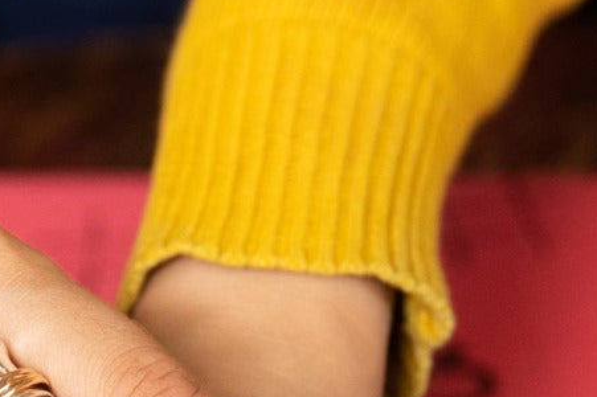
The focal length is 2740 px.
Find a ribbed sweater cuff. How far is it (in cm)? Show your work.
Location: (309, 170)
Edges: (172, 74), (449, 297)
Apparent size = √((449 - 172)² + (297 - 74)²) = 356 px
Real size ≈ 8.4 cm
Distance from the camera = focal length · real size / apparent size = 2740 · 8.4 / 356 = 64.7 cm
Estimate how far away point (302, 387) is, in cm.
59.6
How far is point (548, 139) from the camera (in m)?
0.837
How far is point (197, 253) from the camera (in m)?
0.623
